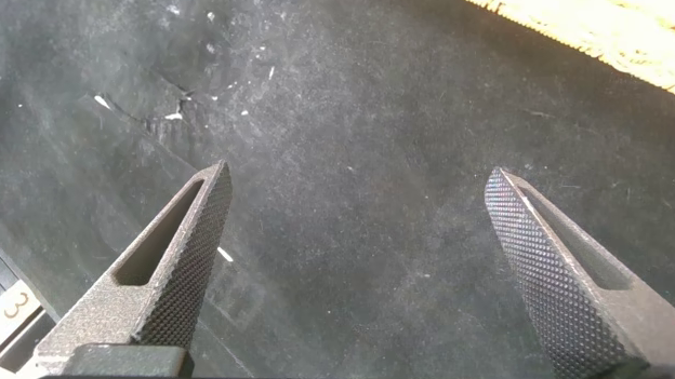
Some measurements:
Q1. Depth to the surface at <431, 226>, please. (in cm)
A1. 24.7 centimeters

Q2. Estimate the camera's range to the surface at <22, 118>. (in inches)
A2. 15.6 inches

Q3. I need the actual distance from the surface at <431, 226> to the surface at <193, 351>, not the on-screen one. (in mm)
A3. 239 millimeters

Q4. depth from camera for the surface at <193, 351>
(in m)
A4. 0.312 meters

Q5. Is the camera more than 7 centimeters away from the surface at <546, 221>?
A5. Yes

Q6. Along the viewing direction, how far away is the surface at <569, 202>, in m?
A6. 0.218 meters

